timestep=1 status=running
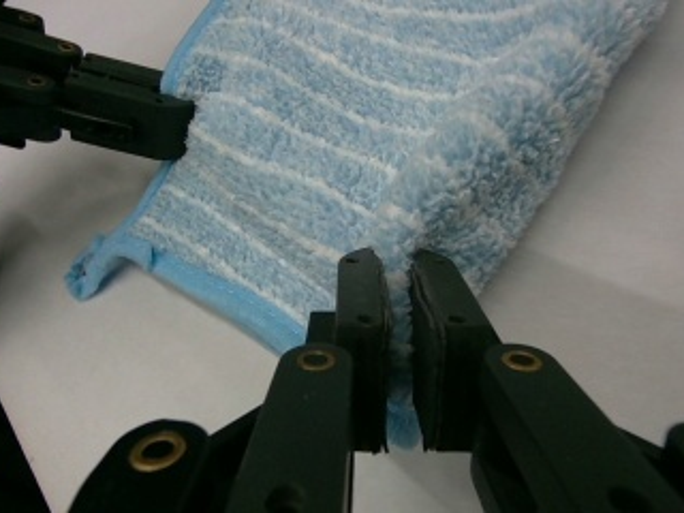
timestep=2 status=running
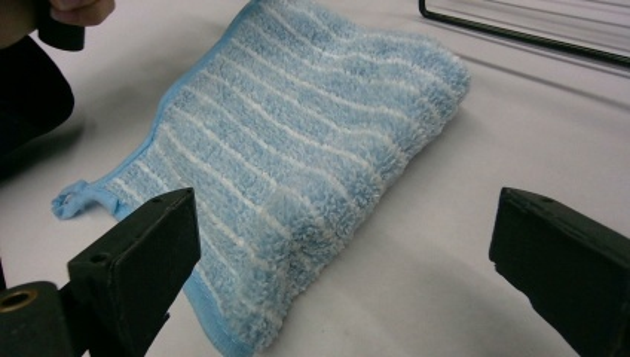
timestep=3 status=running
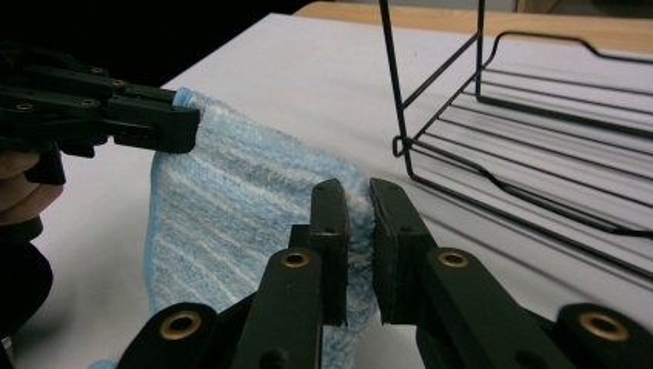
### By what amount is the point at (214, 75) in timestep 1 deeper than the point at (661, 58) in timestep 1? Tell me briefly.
Something like 1.6 inches.

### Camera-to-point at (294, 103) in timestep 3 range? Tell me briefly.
Close to 14.9 inches.

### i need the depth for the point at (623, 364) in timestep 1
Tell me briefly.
Its depth is about 4.0 inches.

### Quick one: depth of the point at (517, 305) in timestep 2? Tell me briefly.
The point at (517, 305) in timestep 2 sits about 4.4 inches away.

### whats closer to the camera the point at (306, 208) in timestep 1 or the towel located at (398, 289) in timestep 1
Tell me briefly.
Should be the towel located at (398, 289) in timestep 1.

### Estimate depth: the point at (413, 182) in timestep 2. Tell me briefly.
5.9 inches.

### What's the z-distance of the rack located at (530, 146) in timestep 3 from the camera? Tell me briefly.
Estimated at 9.8 inches.

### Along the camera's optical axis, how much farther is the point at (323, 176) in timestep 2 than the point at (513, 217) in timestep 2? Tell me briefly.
Something like 2.1 inches.

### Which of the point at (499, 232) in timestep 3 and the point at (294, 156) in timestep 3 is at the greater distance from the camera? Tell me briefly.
It's the point at (499, 232) in timestep 3.

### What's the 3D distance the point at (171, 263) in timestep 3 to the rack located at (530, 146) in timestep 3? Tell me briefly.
Best guess: 10.0 inches.

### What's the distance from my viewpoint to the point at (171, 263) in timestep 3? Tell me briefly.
That's 6.7 inches.

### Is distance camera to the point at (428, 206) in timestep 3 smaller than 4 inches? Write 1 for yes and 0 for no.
0

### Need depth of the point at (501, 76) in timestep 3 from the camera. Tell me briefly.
Close to 12.2 inches.

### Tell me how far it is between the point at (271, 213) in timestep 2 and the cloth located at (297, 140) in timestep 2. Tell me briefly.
Best guess: 1.7 inches.

